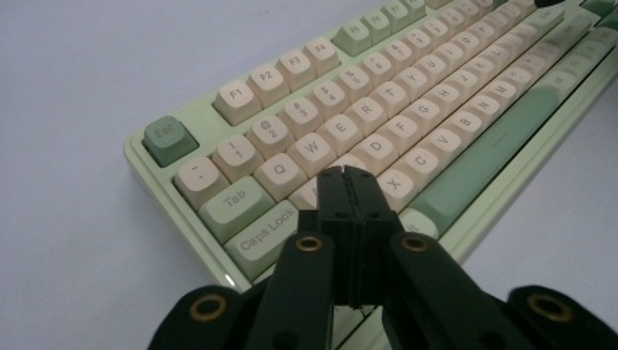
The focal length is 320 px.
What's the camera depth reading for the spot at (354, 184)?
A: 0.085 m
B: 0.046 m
A
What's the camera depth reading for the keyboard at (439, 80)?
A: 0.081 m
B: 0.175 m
B
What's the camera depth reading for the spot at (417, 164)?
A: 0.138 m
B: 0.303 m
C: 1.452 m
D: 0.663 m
A
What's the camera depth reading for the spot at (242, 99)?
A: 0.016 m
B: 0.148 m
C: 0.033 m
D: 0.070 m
B
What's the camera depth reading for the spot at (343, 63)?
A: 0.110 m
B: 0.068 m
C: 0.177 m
C
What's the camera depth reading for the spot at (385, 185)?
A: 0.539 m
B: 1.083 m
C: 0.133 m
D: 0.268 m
C
